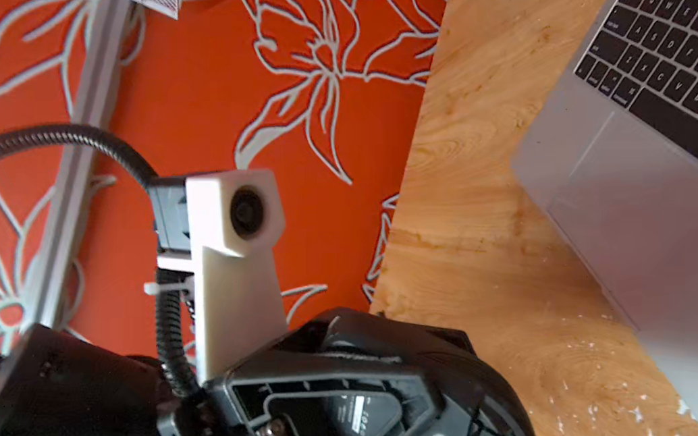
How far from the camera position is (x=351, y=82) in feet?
2.50

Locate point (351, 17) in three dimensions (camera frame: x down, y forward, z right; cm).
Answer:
(-28.8, 76.4, 1.1)

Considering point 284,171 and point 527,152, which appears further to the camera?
point 284,171

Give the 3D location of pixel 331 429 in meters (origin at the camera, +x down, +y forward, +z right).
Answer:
(0.079, 0.175, -0.006)

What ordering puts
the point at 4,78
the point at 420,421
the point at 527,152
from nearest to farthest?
the point at 420,421, the point at 527,152, the point at 4,78

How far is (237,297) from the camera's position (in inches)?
8.10

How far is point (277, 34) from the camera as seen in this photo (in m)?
0.73

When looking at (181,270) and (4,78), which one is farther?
(4,78)

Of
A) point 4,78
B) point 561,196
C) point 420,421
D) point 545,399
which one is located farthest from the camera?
point 4,78

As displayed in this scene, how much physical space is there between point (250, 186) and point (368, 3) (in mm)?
651

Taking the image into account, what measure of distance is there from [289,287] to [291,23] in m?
0.37

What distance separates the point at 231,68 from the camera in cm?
71.5

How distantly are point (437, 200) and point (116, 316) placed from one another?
462 millimetres

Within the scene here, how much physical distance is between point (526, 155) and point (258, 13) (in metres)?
0.48

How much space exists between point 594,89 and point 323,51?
0.48 meters

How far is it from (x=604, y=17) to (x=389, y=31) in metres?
0.45

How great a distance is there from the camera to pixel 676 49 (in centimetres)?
28.8

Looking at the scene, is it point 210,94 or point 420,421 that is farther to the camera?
point 210,94

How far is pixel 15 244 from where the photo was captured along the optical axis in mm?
634

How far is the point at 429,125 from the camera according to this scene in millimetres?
684

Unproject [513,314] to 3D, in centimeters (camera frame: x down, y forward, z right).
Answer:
(8.0, 37.9, 14.6)

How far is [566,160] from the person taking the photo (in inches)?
14.22

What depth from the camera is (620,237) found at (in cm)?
28.6
